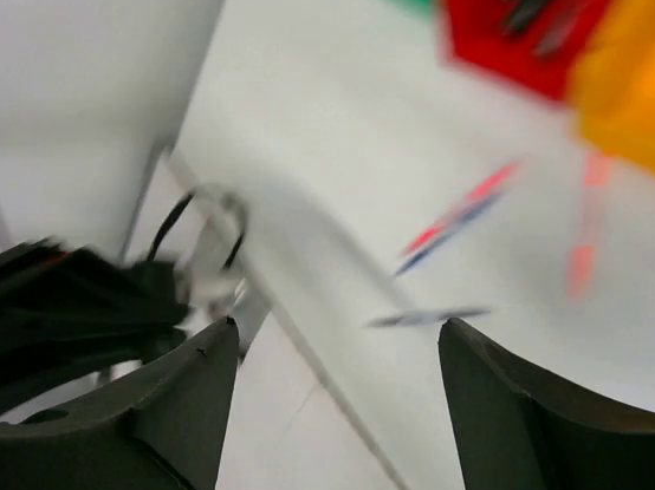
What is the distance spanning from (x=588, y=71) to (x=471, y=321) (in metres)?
0.233

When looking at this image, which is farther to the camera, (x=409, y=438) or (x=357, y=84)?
(x=357, y=84)

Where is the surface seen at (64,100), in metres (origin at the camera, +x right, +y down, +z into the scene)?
(-0.419, -0.230, 0.760)

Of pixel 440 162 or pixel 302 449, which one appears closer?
pixel 440 162

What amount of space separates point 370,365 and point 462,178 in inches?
9.03

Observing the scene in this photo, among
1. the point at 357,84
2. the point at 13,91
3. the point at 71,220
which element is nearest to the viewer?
the point at 357,84

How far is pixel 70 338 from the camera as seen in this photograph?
0.858 ft

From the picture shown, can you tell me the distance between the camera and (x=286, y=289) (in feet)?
2.030

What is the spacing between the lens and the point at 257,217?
0.660 metres

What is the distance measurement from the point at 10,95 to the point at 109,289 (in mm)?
593

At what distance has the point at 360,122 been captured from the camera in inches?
20.74

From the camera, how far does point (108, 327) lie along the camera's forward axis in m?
0.267

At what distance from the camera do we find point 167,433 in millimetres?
87

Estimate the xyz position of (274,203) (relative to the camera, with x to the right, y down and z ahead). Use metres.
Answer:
(-0.070, -0.056, 0.634)

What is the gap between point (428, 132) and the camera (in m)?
0.465

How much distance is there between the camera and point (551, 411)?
2.81 inches

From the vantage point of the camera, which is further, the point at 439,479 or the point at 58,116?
the point at 58,116

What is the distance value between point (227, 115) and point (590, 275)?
54.5 cm

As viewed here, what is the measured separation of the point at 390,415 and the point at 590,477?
0.472 metres

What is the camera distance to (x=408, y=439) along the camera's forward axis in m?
0.486

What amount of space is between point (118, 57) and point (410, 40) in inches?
20.35

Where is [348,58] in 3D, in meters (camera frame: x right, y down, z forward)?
(0.024, -0.214, 0.537)

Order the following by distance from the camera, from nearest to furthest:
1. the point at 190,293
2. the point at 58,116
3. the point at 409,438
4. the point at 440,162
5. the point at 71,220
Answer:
the point at 440,162
the point at 409,438
the point at 190,293
the point at 58,116
the point at 71,220
